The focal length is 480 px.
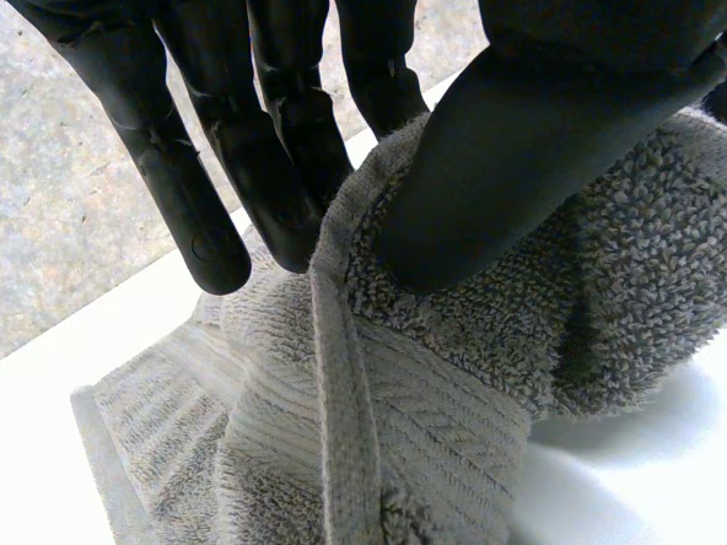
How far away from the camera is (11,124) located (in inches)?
23.01

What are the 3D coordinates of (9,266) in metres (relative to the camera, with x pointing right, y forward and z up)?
(-0.455, 0.607, 0.007)

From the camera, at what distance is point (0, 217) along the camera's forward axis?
595 mm

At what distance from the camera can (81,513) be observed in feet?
1.207

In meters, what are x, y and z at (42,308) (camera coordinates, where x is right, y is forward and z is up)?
(-0.429, 0.632, -0.048)

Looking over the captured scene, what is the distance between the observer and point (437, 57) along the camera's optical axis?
86.1cm

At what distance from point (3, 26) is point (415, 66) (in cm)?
59.2

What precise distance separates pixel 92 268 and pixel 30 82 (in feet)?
0.791

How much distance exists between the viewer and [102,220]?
2.133 feet

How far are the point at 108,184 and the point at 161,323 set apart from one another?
0.228 m

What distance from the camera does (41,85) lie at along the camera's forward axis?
0.591 m

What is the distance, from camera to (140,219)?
0.673 meters

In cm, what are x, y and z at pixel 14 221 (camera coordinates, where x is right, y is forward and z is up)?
(-44.4, 60.2, 6.5)

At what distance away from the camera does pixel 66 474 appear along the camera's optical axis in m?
0.406

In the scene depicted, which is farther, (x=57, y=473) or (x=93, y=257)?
(x=93, y=257)

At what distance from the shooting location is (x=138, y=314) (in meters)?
0.589

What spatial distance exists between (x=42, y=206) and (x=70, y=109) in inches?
5.13

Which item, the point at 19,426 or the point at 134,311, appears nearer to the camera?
the point at 19,426

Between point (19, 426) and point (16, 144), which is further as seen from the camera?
point (16, 144)

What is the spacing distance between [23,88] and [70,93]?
0.049 metres

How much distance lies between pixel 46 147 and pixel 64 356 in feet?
0.877
